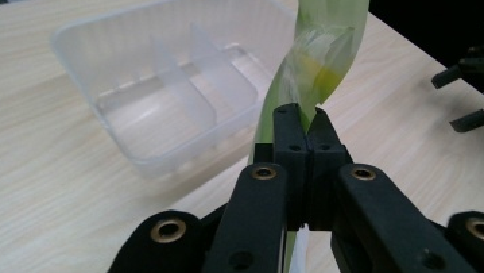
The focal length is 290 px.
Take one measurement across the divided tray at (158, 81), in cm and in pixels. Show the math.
True size ≈ 17.9 cm
Edge pixels: (164, 0), (206, 161)
Apparent size = sqrt((206 - 164)^2 + (161 - 0)^2) = 166 px
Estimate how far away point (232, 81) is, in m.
0.337
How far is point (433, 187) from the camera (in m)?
0.362
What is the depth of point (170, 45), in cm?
35.4
